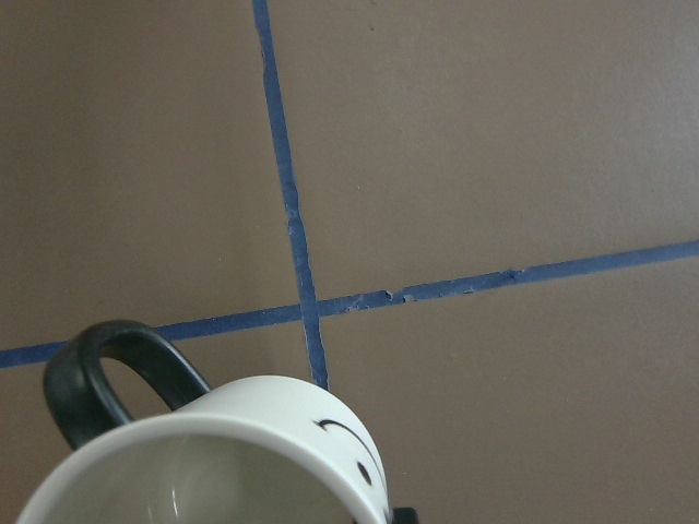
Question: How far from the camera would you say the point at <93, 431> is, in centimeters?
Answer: 12.1

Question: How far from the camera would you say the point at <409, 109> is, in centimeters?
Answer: 33.7

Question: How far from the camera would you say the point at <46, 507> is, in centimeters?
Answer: 11.8

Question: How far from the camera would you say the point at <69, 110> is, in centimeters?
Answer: 32.1

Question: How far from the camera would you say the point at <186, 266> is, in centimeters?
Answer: 30.5

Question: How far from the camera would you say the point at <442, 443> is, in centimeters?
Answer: 29.4

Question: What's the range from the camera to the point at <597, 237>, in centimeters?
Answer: 32.7

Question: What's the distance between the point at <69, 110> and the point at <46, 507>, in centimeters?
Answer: 27.6

